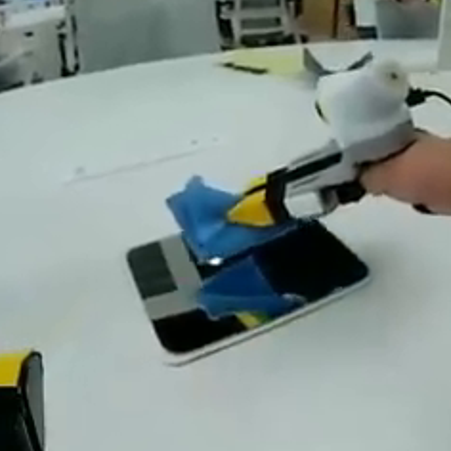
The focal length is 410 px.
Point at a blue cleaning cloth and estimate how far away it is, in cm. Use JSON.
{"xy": [199, 207], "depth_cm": 39.0}
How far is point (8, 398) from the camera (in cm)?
7.3
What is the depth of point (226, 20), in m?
3.085
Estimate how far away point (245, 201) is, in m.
0.382
